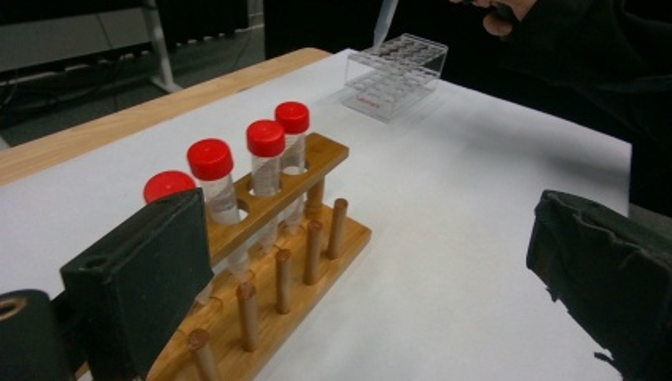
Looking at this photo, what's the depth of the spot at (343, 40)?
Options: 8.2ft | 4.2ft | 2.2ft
4.2ft

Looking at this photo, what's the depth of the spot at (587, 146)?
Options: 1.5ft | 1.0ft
1.5ft

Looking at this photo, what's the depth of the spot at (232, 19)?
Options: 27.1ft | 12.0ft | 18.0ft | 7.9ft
7.9ft

